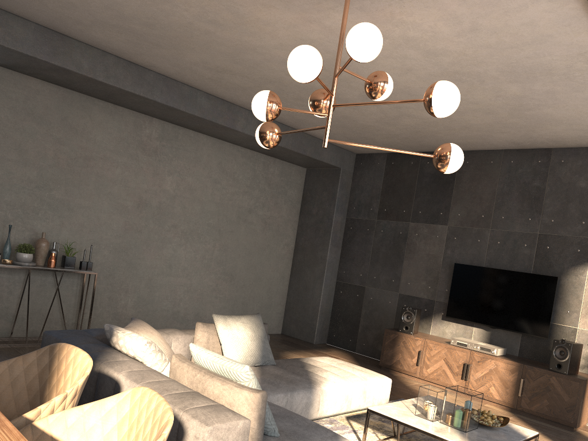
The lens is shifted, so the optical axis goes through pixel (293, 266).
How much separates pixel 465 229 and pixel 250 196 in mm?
3093

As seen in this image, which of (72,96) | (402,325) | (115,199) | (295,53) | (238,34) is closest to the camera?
(295,53)

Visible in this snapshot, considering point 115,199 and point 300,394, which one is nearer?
point 300,394

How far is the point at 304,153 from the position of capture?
718 cm

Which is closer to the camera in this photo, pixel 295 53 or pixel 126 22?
pixel 295 53

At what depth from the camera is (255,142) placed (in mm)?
6863

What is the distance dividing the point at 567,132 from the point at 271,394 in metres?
4.16

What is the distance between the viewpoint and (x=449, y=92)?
8.63 ft

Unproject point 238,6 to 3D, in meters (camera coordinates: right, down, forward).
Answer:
(-0.40, -1.86, 3.63)

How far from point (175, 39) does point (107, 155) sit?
2.01 meters

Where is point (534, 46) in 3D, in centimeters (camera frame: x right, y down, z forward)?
(168, -154, 355)

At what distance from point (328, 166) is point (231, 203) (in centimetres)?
167

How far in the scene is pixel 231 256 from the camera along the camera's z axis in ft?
24.4

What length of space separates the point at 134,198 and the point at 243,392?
4.37m

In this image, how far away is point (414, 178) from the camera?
724 cm

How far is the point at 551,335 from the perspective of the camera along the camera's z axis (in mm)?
5830

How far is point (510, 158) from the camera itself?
249 inches

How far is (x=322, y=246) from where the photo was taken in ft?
26.0

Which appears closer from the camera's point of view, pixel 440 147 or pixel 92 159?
pixel 440 147

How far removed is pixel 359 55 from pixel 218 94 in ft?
12.1

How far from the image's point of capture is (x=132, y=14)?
405 cm

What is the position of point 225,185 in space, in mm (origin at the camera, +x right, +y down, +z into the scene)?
(-966, -1161, 7198)

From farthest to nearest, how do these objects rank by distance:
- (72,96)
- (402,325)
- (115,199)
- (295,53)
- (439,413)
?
(402,325) → (115,199) → (72,96) → (439,413) → (295,53)
